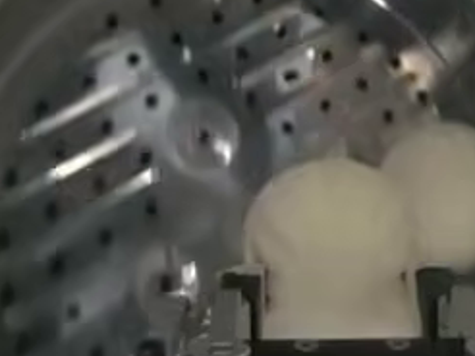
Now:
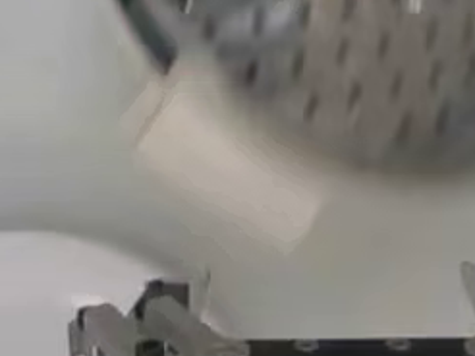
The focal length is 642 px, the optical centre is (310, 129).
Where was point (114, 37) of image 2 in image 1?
out of view
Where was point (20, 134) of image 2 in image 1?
out of view
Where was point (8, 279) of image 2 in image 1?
out of view
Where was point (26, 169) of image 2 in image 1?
out of view
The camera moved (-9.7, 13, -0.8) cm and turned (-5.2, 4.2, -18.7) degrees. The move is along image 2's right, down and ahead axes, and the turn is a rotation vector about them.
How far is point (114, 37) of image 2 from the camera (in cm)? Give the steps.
Match in image 1: out of view, so can't triangulate
Estimated depth ≈ 42.1 cm
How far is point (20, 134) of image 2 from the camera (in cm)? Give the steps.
Match in image 1: out of view, so can't triangulate
Estimated depth ≈ 40.2 cm
